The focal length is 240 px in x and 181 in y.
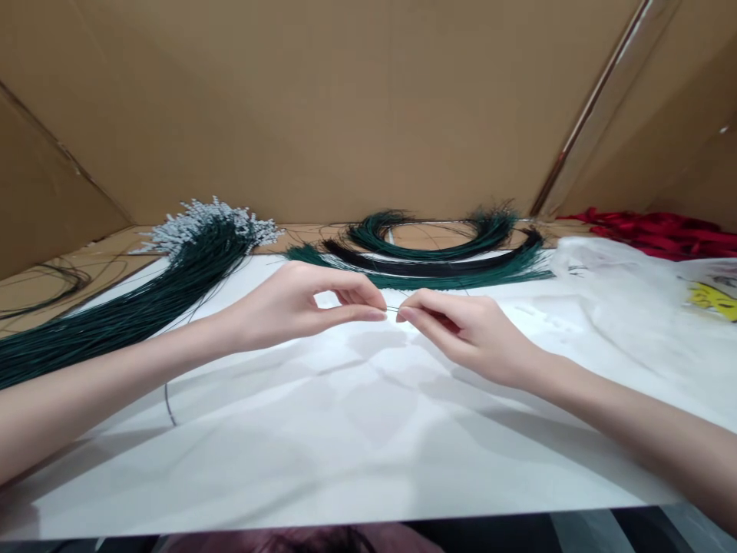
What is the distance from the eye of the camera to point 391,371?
0.23m

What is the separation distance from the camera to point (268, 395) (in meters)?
0.22

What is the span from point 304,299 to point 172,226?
46.2 centimetres

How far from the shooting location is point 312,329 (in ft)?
0.53

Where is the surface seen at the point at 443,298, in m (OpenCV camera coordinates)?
(0.055, 0.022, 0.173)

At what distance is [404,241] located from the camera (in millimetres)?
497

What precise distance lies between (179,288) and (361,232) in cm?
31.1

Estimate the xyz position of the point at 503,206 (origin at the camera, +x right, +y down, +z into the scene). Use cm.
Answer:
(29.7, -20.4, 51.9)

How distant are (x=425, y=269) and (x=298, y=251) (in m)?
0.24

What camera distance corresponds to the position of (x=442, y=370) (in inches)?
9.20

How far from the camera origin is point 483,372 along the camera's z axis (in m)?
0.16

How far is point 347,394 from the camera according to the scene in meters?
0.22

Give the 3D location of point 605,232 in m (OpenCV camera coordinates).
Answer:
(0.502, -0.124, 0.485)

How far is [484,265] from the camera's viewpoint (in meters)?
0.40

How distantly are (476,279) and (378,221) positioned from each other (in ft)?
0.86

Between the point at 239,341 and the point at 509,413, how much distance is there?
0.22 metres

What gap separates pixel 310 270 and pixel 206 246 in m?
0.36

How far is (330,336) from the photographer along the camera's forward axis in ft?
0.91
